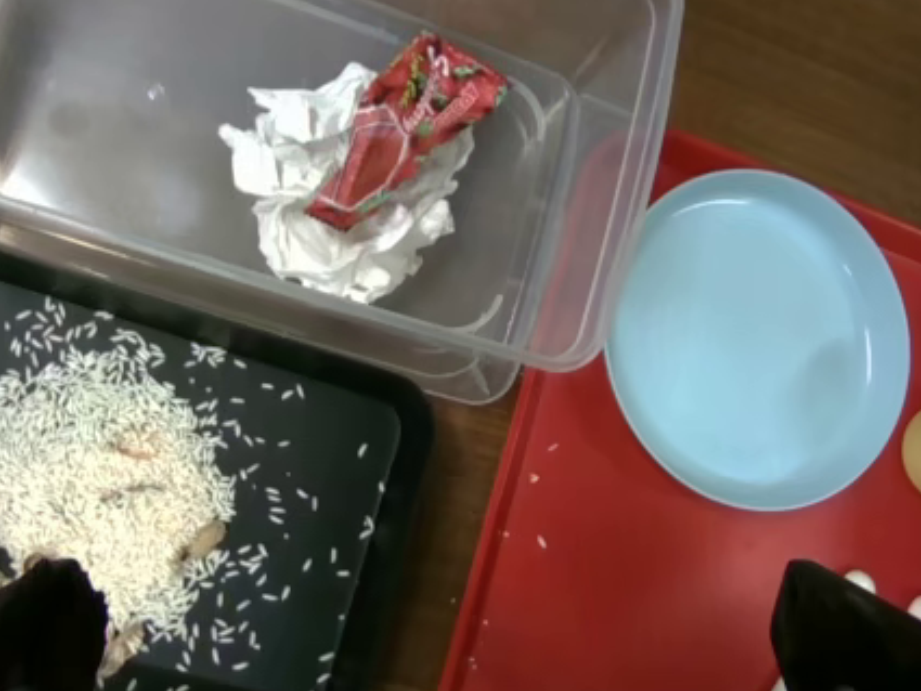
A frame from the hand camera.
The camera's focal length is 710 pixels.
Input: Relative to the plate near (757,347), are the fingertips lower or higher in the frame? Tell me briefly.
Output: The fingertips are lower in the frame.
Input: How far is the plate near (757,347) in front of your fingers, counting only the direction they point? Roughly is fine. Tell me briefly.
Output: Approximately 0.28 metres.
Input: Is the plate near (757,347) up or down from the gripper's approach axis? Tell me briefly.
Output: The gripper should go down.
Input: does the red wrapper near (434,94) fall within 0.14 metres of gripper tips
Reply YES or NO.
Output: NO
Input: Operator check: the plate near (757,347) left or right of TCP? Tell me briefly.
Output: right
